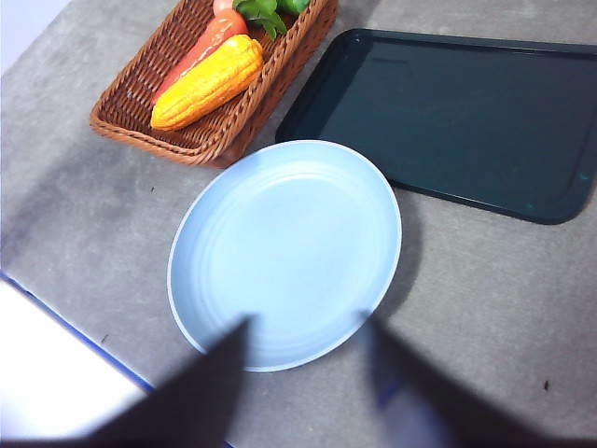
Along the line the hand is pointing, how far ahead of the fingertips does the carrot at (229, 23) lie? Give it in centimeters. 41.0 centimeters
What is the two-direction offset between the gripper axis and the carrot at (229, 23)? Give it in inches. left 3.3 inches and up 4.3 inches
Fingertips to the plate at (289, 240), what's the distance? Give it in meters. 0.235 meters
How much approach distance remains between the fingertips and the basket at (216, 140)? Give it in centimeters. 25.9 centimeters
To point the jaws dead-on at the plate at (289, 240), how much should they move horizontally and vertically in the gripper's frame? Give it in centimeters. left 1.4 centimeters and down 7.1 centimeters
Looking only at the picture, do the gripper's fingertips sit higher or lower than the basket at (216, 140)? lower
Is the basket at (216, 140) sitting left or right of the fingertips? left
